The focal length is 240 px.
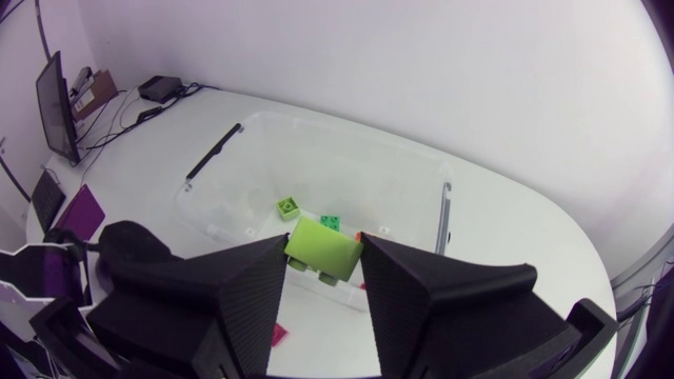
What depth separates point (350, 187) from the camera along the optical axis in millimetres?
347

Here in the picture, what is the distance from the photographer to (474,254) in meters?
0.358

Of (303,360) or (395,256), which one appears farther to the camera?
(303,360)

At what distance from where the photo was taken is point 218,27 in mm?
563

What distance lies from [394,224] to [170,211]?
439 millimetres

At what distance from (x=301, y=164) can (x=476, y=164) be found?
44.6 centimetres

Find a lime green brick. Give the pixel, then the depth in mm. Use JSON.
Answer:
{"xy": [319, 245], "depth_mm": 95}

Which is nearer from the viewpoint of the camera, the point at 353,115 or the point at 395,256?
the point at 395,256

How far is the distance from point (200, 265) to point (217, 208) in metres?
0.272

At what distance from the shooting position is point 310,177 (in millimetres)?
366

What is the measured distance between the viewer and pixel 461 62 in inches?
14.99

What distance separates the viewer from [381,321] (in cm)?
6.7

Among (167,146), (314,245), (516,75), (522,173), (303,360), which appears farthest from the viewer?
(167,146)

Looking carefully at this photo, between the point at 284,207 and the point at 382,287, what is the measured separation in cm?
35.0

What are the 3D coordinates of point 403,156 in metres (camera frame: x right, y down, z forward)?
(0.092, -0.025, 0.279)

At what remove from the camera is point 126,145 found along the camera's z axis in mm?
576

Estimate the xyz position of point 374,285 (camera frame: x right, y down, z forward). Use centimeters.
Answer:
(1.7, 3.8, 7.7)

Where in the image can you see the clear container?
(445, 205)

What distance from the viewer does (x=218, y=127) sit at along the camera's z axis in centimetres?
60.2
